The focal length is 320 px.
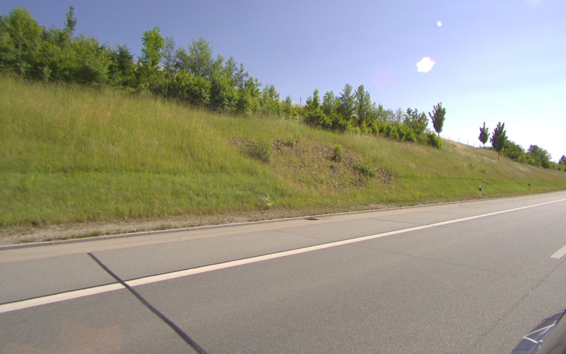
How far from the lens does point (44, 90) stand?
1581cm

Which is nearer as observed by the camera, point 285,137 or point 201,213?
point 201,213

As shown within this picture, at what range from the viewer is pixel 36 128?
12.1 metres

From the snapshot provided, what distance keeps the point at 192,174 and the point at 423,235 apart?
30.9 ft

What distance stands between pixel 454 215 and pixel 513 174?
43160mm

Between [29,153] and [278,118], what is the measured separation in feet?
63.2

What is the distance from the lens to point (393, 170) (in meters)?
26.6

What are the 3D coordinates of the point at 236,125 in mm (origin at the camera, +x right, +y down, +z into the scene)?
(-3247, -3375, 22114)

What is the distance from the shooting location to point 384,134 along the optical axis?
39442 mm

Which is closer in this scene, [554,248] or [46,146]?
[554,248]

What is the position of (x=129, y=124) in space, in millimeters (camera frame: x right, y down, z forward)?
(-7576, -2478, 15683)

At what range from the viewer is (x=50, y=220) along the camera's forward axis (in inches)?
329

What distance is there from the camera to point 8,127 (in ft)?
38.0

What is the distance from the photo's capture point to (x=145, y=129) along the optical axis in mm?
15531

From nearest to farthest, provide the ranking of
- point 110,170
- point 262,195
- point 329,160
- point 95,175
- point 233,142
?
point 95,175 < point 110,170 < point 262,195 < point 233,142 < point 329,160

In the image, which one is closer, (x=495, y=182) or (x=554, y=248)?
(x=554, y=248)

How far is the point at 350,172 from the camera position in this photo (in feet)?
73.8

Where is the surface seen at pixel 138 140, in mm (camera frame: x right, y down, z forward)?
(-6553, -1607, 14504)

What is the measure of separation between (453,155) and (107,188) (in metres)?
45.4

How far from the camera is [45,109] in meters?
13.0

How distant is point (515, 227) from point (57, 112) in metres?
17.6

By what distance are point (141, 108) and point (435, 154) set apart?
33967 mm

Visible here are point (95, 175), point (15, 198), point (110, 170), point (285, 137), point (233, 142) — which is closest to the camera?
point (15, 198)
